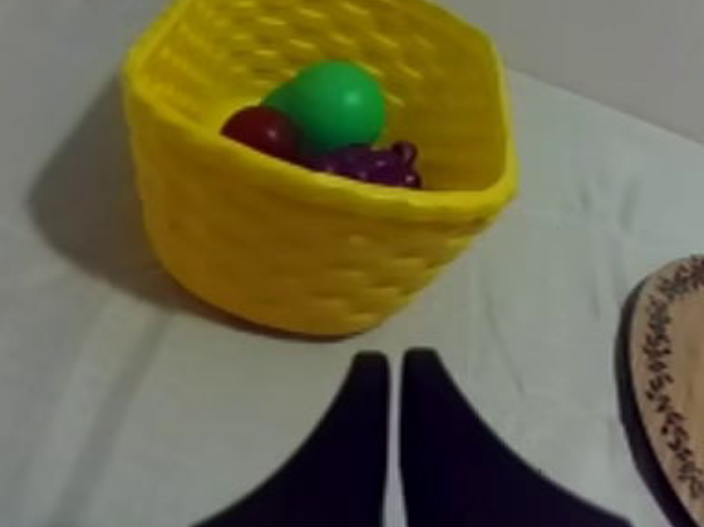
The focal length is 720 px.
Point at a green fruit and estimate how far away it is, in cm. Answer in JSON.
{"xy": [329, 98], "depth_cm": 43.0}
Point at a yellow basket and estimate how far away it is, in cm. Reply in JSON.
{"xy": [307, 248], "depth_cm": 30.6}
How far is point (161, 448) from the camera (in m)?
0.29
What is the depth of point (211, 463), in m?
0.29
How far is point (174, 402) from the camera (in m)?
0.31
